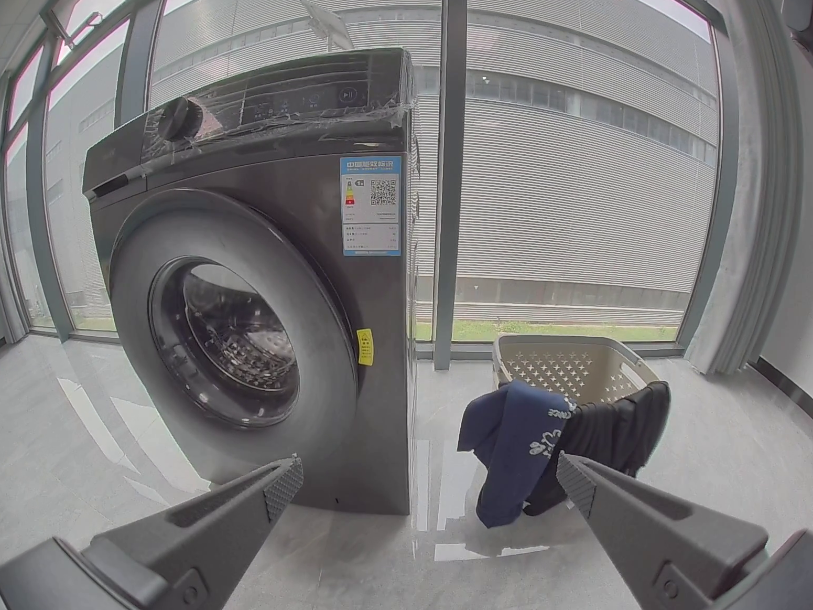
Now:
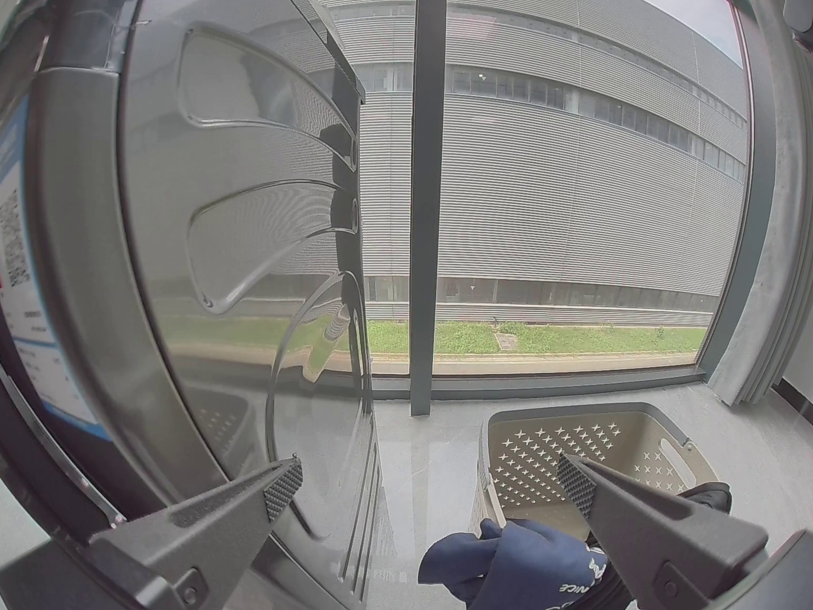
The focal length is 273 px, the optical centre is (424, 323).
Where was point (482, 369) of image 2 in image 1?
[490, 337]
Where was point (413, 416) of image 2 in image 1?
[436, 371]
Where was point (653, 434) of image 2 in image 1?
[616, 361]
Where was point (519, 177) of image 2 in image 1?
[517, 185]
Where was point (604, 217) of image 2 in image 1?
[585, 215]
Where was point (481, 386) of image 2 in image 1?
[489, 349]
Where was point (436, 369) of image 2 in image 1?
[453, 336]
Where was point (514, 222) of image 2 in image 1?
[514, 219]
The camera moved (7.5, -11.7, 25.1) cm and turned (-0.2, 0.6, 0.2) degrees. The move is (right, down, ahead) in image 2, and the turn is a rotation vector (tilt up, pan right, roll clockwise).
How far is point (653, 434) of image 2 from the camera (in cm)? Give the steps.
Match in image 1: (616, 361)
Lens distortion: too large to triangulate
Depth by eye ≈ 41.0 cm
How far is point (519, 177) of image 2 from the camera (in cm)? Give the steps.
Match in image 1: (517, 185)
Lens distortion: too large to triangulate
Depth by eye ≈ 73.7 cm
